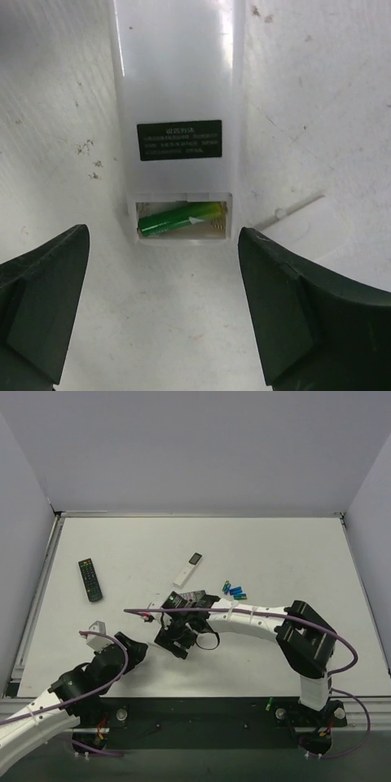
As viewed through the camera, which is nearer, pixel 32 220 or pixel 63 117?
pixel 63 117

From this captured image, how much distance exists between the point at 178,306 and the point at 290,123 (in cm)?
13.0

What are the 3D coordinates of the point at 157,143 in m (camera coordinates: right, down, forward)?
(-0.017, -0.023, 0.141)

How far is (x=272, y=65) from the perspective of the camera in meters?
0.146

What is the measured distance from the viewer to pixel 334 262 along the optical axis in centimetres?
19.3

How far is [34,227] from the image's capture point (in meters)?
0.180

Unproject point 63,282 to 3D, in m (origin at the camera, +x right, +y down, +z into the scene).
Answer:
(-0.047, 0.031, 0.111)

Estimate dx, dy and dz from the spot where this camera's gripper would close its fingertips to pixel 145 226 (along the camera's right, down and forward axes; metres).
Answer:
(-0.010, -0.002, 0.016)

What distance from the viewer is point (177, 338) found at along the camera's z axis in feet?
0.717

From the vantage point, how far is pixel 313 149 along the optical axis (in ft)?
0.535

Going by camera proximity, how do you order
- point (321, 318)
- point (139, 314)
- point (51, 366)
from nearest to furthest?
point (321, 318) < point (51, 366) < point (139, 314)

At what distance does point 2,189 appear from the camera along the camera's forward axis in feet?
0.554

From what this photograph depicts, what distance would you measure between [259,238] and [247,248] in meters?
0.010

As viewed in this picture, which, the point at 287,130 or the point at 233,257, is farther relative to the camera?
the point at 233,257

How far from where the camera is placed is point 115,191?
0.561ft

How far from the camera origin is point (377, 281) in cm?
20.0

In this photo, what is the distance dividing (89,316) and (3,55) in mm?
163

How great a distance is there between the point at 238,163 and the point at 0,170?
0.414 ft

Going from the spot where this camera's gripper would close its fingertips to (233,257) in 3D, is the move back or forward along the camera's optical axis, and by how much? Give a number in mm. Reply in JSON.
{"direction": "forward", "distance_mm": 42}

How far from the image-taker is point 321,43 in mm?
143

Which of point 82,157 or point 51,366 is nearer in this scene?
point 51,366

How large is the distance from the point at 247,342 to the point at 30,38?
219 mm

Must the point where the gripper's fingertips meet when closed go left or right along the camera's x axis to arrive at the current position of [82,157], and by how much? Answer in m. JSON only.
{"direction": "left", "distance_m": 0.043}

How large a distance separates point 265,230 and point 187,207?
0.157 feet

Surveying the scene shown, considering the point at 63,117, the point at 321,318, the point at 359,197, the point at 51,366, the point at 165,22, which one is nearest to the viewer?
the point at 321,318

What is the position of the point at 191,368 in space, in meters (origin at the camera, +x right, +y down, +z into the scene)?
(-0.003, 0.126, 0.232)

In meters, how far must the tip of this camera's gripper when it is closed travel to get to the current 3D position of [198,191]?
0.026
